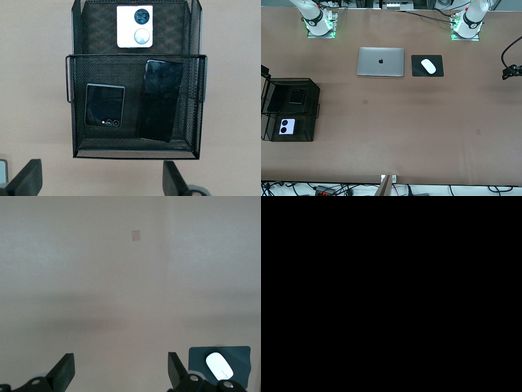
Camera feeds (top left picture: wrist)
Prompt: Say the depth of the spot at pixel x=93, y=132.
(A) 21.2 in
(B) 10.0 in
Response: A

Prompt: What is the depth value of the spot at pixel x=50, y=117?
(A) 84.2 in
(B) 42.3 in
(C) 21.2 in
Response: C

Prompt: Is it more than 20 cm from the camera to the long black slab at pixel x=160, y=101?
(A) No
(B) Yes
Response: B

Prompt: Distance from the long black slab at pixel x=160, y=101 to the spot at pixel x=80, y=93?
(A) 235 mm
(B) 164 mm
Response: B

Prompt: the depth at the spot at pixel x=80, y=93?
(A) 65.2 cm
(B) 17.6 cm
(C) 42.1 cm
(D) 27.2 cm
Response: C

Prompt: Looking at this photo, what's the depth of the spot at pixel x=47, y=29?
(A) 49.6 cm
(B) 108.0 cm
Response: A

